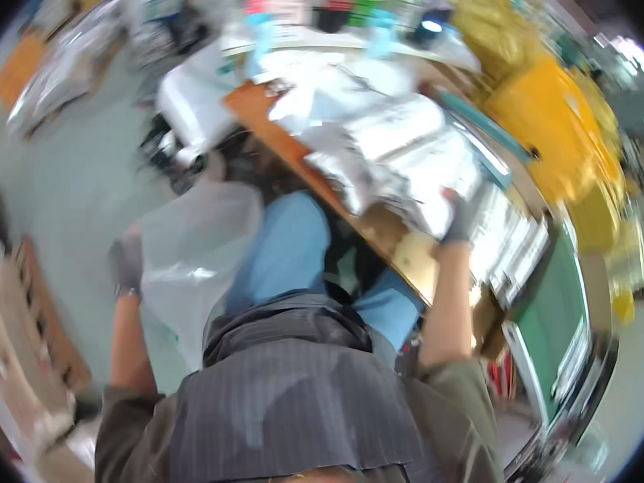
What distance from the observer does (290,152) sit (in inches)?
19.69

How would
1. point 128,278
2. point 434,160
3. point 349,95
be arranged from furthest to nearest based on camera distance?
1. point 349,95
2. point 434,160
3. point 128,278

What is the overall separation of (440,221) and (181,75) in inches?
38.51

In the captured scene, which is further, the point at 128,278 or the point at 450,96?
the point at 450,96

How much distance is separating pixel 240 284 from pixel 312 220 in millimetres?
200

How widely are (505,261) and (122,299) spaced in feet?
2.641

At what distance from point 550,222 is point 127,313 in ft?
3.389

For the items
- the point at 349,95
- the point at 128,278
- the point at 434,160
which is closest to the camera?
the point at 128,278

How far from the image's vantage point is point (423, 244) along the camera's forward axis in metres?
0.520

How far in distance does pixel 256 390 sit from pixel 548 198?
0.866 meters

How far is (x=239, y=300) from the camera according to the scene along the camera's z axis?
467 mm

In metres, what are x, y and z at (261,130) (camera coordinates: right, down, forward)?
(-0.136, -0.251, 0.508)

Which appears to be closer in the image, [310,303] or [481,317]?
[310,303]

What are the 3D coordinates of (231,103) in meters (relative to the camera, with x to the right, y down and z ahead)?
(-0.225, -0.346, 0.518)

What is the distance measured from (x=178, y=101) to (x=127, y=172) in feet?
1.923

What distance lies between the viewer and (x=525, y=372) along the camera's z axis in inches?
16.77

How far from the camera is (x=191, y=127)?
67.4 cm

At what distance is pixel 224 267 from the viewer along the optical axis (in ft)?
1.762

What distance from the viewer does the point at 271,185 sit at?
1.049m

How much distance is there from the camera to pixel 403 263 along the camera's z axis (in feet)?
1.638

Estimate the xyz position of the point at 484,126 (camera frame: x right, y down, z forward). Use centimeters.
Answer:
(38.1, -27.1, 43.7)

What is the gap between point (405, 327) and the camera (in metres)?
0.516
